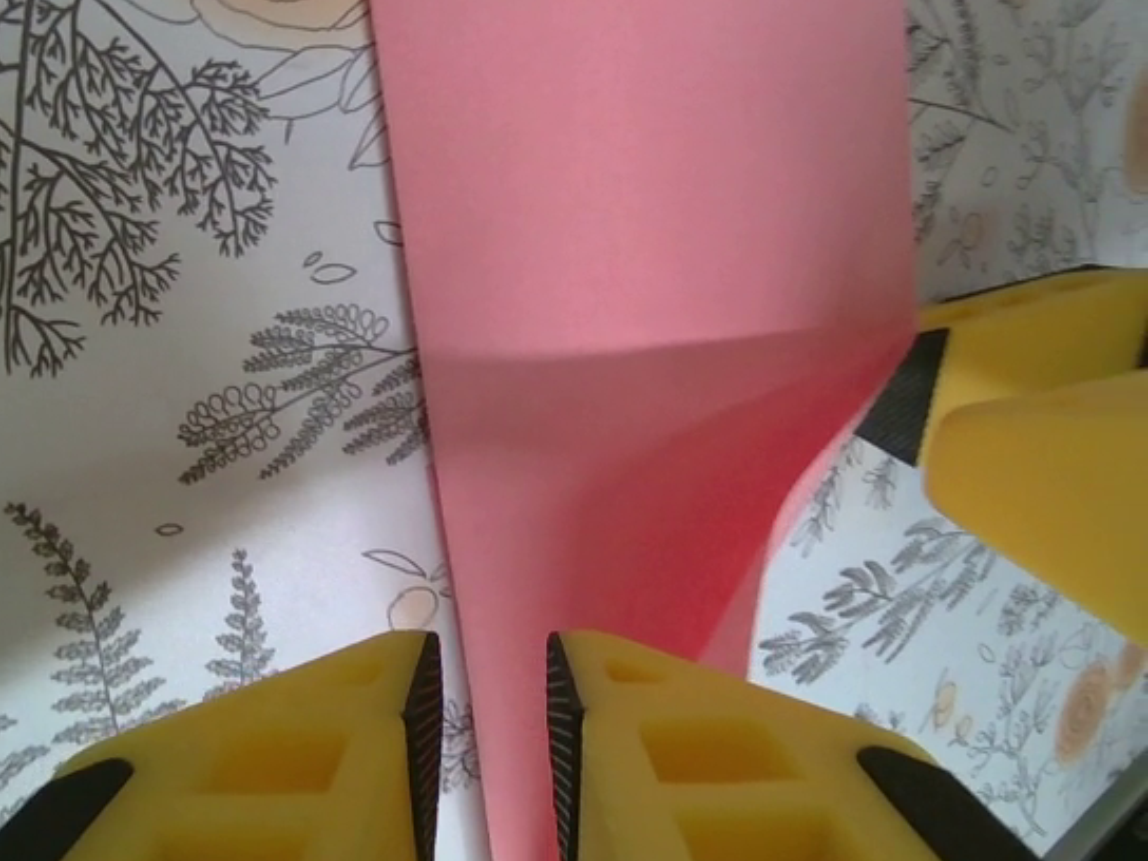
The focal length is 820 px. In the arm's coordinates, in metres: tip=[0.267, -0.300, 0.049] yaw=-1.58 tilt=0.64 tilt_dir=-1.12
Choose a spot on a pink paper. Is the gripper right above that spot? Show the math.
Pink paper: at (644, 58)
Where the gripper would land: (365, 564)
Offset right in the image: about 0.049 m
Offset up in the image: about 0.074 m
Image right, in the arm's axes = (cos(yaw), sin(yaw)) = (cos(-1.58), sin(-1.58)) = (-0.009, -1.000)
Image up, in the arm's axes = (-sin(yaw), cos(yaw)) = (1.000, -0.009)
Move = offset right * image right + offset up * image up = 0.049 * (-0.009, -1.000) + 0.074 * (1.000, -0.009) = (0.074, -0.050) m
Target = tip + move = (0.267, -0.300) + (0.074, -0.050) = (0.341, -0.350) m
Length of the move = sqrt(0.074^2 + (-0.050)^2) = 0.089 m
Lined up (within 0.02 m)? 0.089 >= 0.02, so no
